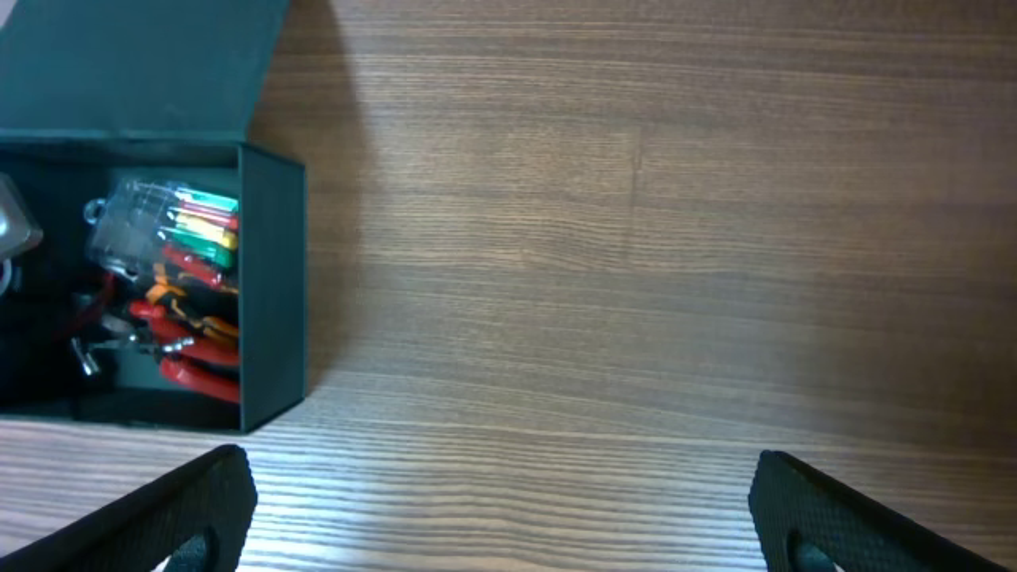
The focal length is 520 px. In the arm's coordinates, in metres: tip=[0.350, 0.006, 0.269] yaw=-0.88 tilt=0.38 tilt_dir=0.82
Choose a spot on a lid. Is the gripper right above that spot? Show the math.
Lid: pixel (124, 69)
Where the gripper would land: (525, 312)
Error right in the image ≈ -0.259 m
Error up in the image ≈ 0.159 m
Image right, in the arm's axes = (cos(yaw), sin(yaw)) = (cos(-0.88), sin(-0.88)) = (0.637, -0.771)
Image up, in the arm's axes = (-sin(yaw), cos(yaw)) = (0.771, 0.637)
Move = error right * image right + error up * image up = -0.259 * (0.637, -0.771) + 0.159 * (0.771, 0.637) = (-0.042, 0.301) m
New position = tip + move = (0.350, 0.006) + (-0.042, 0.301) = (0.308, 0.307) m
Length of the move = sqrt((-0.042)^2 + 0.301^2) = 0.304 m
Lined up (within 0.02 m)? 0.304 >= 0.02, so no
